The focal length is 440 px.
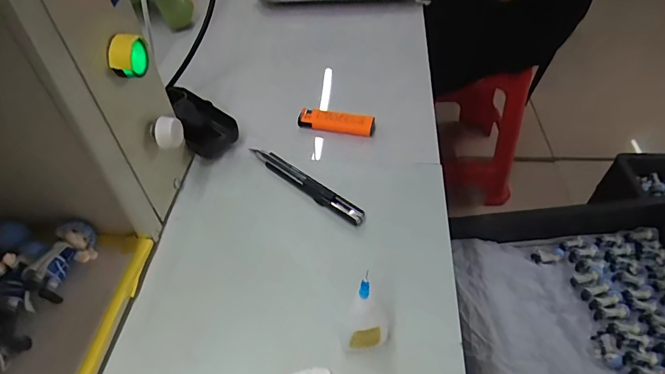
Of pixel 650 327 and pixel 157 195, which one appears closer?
pixel 157 195

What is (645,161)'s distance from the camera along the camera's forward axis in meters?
1.11

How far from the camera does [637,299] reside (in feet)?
2.70

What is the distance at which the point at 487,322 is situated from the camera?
81.3 centimetres

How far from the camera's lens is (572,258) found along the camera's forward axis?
896mm

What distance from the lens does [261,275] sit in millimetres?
362

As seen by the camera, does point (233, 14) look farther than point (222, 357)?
Yes

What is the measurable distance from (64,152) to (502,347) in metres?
0.75

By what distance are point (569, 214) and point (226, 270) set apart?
30.62 inches

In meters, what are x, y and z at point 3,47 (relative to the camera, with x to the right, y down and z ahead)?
(-0.181, -0.077, 0.241)

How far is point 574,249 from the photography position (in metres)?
0.91

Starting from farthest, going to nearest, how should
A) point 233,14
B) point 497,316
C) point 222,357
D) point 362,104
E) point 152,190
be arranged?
point 497,316 → point 362,104 → point 233,14 → point 152,190 → point 222,357

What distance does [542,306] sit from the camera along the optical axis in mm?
844

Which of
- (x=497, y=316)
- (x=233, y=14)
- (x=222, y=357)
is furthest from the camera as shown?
(x=497, y=316)

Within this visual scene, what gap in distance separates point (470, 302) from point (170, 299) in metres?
0.64

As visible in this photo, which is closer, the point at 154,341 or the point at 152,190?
the point at 154,341

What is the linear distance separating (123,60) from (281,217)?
17.9cm

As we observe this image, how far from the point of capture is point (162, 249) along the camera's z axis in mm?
373

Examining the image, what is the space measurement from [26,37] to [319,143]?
0.28 m

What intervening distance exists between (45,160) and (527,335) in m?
0.80

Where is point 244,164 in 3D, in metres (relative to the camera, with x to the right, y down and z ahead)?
(-0.087, -0.023, 0.433)

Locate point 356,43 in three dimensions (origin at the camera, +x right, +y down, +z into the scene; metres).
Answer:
(0.034, -0.209, 0.638)

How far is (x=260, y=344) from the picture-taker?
0.32 m
